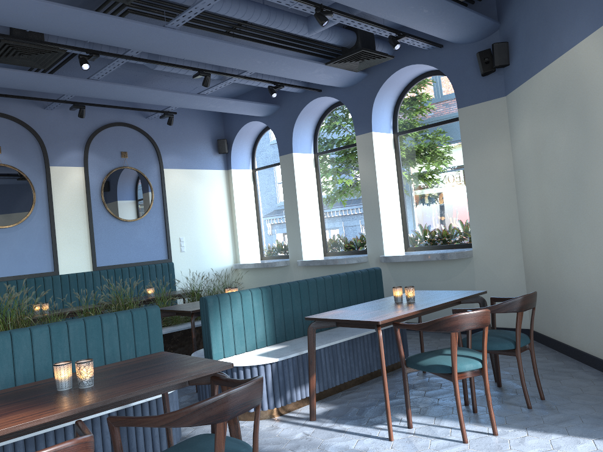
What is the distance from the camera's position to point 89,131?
8.03 meters

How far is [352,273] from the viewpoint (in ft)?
17.7

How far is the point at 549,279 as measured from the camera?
531 centimetres

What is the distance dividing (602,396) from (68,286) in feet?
21.5

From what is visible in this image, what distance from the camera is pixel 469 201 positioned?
6.37 meters

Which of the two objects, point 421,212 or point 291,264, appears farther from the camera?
point 291,264

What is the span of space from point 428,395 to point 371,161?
3.81 m

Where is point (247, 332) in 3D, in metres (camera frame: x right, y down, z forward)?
(-0.44, 0.88, 4.42)

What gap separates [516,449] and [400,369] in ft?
6.72

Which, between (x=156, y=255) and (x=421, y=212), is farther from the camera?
(x=156, y=255)

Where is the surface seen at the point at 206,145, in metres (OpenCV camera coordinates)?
(-1.65, -1.40, 9.45)

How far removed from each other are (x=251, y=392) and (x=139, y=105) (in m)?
7.38

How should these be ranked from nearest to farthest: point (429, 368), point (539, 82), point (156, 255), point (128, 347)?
1. point (429, 368)
2. point (128, 347)
3. point (539, 82)
4. point (156, 255)

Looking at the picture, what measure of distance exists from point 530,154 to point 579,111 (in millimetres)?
1060

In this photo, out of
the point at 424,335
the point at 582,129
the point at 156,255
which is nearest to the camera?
the point at 582,129

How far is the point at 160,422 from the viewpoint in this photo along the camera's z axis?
2020 millimetres

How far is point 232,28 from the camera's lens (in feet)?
20.4

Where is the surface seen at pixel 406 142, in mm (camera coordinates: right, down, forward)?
(1471, -1160, 7537)

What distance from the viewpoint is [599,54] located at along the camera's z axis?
407 centimetres

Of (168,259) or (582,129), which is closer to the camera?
(582,129)

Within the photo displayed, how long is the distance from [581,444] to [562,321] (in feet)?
7.32

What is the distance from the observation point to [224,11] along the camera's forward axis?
17.1ft

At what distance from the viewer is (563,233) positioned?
4936 millimetres
